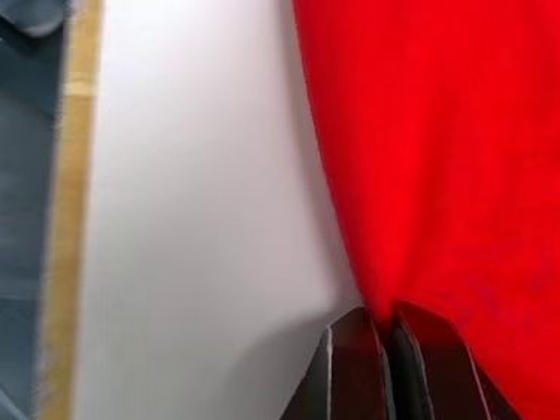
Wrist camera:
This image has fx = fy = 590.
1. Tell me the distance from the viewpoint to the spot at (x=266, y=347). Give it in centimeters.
9.8 cm.
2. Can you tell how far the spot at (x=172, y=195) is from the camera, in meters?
0.103 m.
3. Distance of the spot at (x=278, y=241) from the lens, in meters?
0.101 m.
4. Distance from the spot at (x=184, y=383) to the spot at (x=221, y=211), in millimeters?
29 mm.
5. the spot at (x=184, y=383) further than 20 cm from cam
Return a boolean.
False
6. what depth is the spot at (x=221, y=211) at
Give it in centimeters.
10.3 cm.
